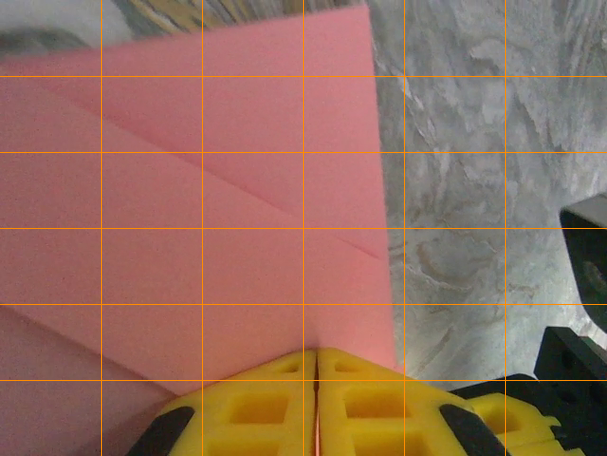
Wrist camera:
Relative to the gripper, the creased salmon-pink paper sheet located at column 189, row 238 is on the left.
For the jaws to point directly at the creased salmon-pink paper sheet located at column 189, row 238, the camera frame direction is up.
